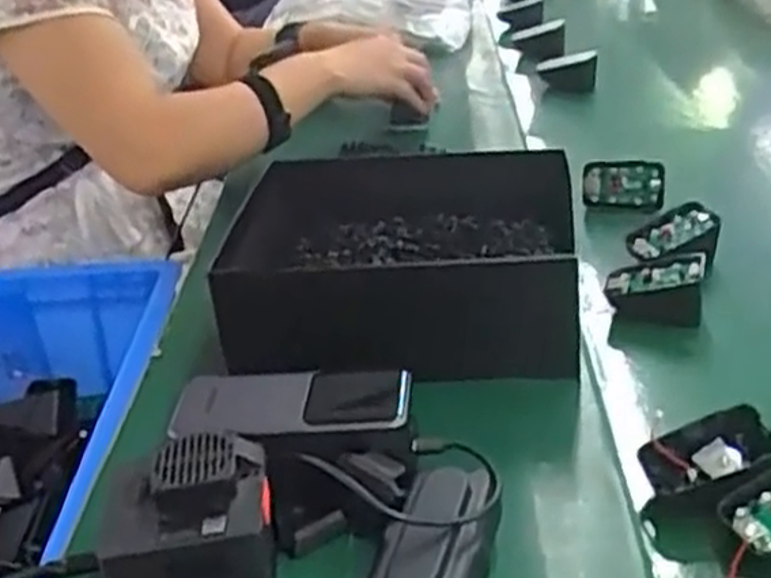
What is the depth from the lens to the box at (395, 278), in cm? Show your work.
Edge pixels: (209, 271), (577, 264)
Physical size across the line of sight ≈ 26.0 cm
Size in the image = √((577 - 209)² + (271 - 264)²) = 368 px
Focal length ≈ 990 px
Depth = focal length × physical size / size in the image = 990 × 26.0 / 368 = 69.9 cm
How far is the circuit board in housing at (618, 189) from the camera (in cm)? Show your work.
Edge pixels: (582, 181), (664, 187)
Physical size across the line of sight ≈ 7.2 cm
Size in the image = √((664 - 582)² + (187 - 181)²) = 82 px
Depth = focal length × physical size / size in the image = 990 × 7.2 / 82 = 86.9 cm
